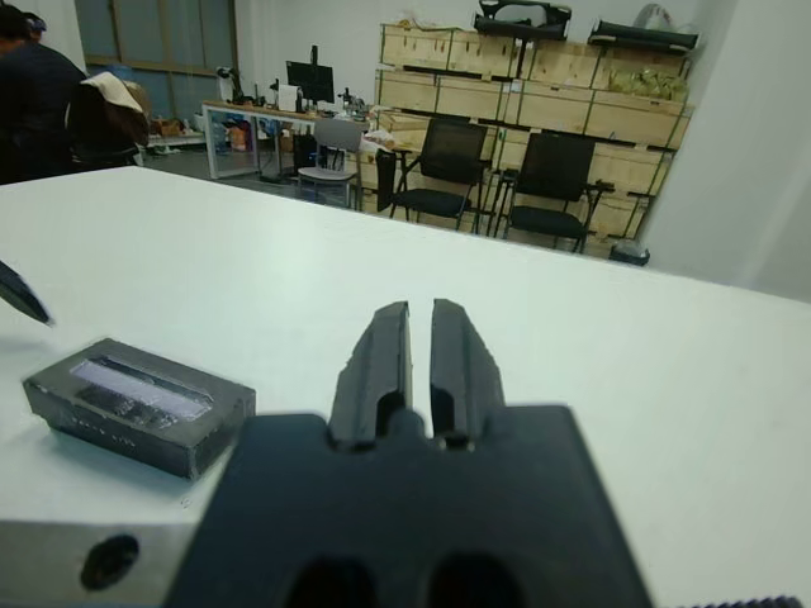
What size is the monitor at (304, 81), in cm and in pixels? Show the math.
Physical size ≈ 44.2 cm
Edges: (287, 80), (332, 84)
Apparent size = √((332 − 287)² + (84 − 80)²) = 45 px
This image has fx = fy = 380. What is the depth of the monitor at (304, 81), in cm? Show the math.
Depth = focal length × physical size / apparent size = 380 × 44.2 / 45 = 373.2 cm
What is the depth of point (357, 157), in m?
2.68
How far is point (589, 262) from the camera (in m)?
0.61
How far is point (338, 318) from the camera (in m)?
0.38
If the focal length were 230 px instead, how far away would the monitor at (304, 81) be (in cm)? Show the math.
Depth = focal length × physical size / apparent size = 230 × 44.2 / 45 = 225.9 cm
